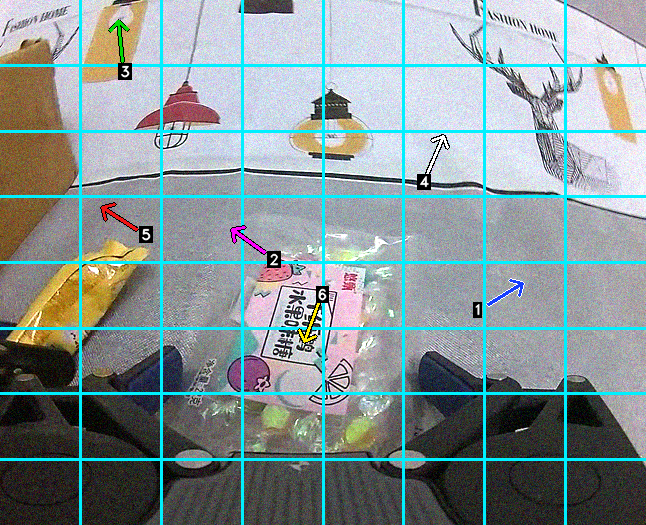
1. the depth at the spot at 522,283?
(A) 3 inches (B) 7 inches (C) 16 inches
B
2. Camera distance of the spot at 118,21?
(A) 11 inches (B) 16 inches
A
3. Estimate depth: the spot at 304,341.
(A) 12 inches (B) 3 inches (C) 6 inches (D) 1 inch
C
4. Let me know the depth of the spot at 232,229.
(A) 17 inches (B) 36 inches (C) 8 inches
C
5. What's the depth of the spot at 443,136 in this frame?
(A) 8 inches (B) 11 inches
B
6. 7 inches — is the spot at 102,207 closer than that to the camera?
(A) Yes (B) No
B
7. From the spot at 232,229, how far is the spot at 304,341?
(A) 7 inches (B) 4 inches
B
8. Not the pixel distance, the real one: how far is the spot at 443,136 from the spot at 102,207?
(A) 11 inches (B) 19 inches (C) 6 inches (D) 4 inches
A
